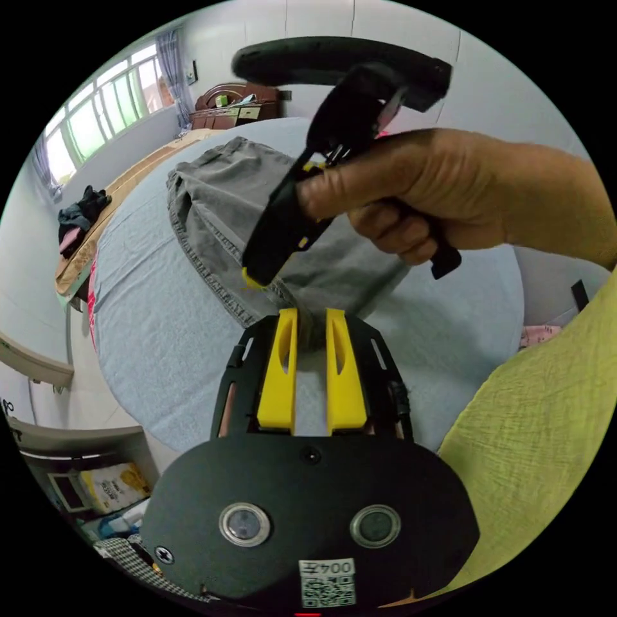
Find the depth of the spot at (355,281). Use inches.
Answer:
11.7 in
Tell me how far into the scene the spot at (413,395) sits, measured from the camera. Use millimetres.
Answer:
244 mm
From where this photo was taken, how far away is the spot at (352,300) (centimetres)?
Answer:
28.3 cm
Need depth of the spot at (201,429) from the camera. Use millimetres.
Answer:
208 mm
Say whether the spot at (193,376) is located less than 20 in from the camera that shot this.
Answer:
yes
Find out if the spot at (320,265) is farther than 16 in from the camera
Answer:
no
